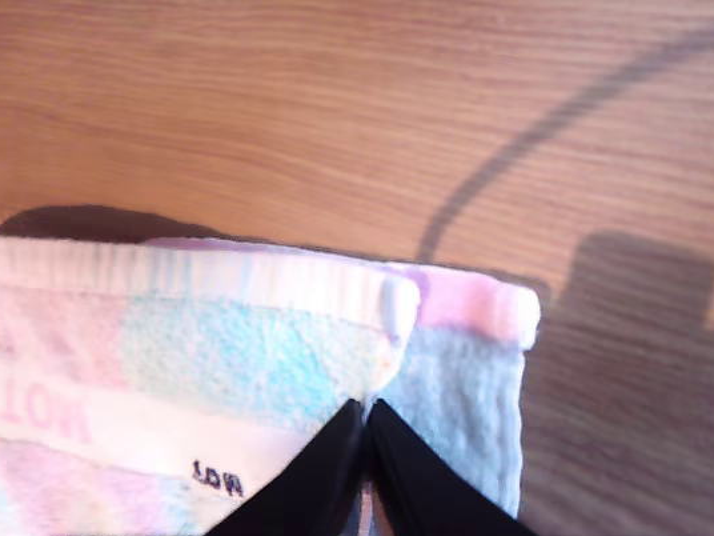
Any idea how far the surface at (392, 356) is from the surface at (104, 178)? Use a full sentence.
The surface at (392, 356) and the surface at (104, 178) are 12.2 centimeters apart.

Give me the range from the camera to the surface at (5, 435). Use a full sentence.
The scene depth at the surface at (5, 435) is 21.0 centimeters.

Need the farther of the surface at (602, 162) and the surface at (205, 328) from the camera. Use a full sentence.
Measured from the camera, the farther of the surface at (602, 162) and the surface at (205, 328) is the surface at (205, 328).

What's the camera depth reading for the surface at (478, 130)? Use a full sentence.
The range from the camera to the surface at (478, 130) is 12.2 centimeters.

